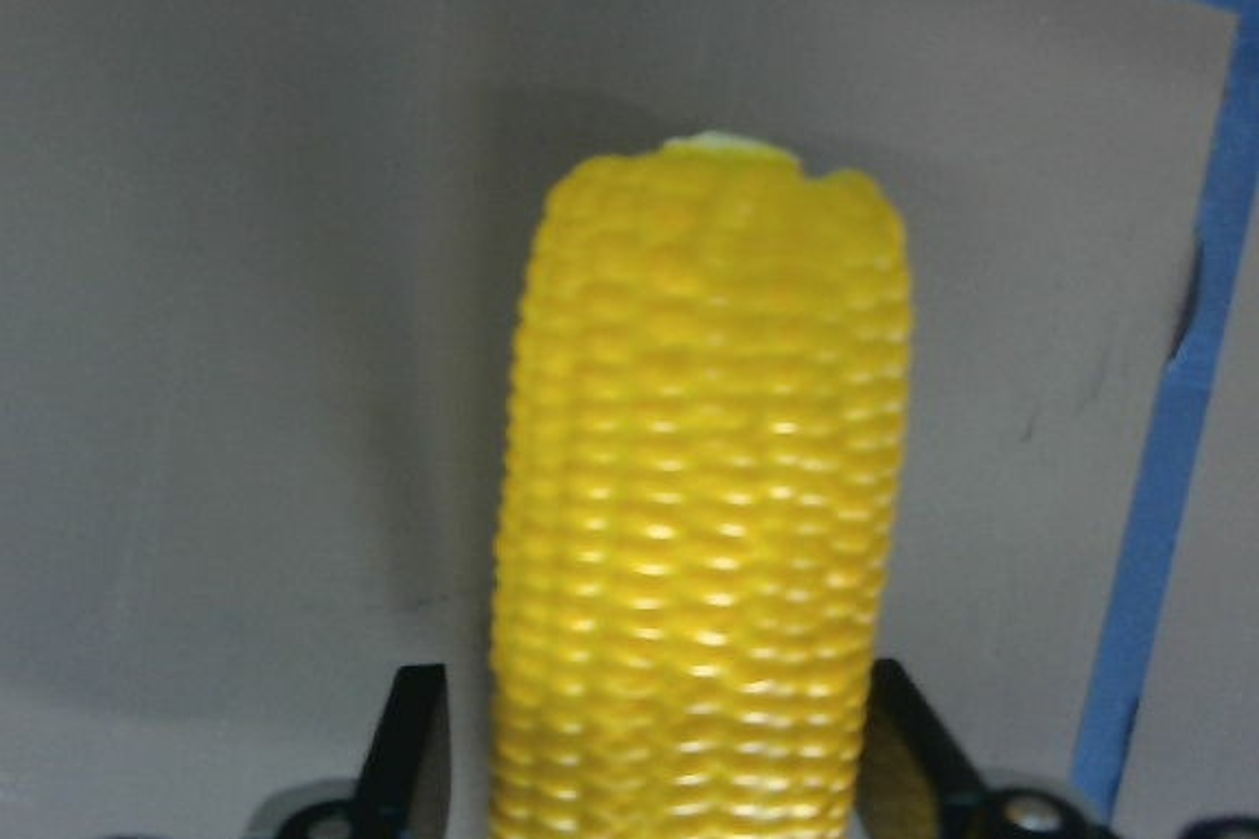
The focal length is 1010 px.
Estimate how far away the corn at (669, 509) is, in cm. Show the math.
Real span: about 4.8 cm
Endpoints: (504, 494), (888, 529)
Span in the image = sqrt((888 - 504)^2 + (529 - 494)^2) = 386 px
Depth = focal length * real span / span in the image = 1010 * 4.8 / 386 = 12.6 cm
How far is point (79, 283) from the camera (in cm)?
14.9
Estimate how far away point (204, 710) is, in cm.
15.6
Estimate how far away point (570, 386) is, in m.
0.121
